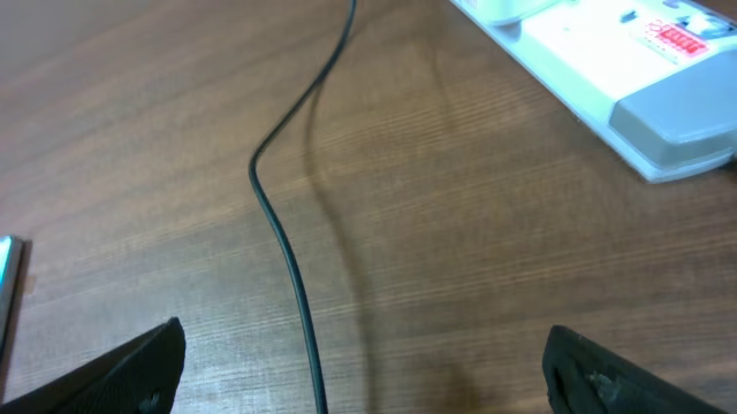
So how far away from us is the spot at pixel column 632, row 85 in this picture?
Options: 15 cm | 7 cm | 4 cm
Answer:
15 cm
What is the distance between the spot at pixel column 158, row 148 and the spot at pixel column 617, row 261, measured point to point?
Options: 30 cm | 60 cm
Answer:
30 cm
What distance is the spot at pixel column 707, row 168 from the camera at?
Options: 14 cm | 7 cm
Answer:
14 cm
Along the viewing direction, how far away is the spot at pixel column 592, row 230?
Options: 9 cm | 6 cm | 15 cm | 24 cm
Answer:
15 cm
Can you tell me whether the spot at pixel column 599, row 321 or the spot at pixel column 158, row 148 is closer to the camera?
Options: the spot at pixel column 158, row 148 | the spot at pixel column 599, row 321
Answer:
the spot at pixel column 599, row 321
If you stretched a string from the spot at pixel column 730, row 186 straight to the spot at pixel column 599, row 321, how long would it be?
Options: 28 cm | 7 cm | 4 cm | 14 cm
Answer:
7 cm
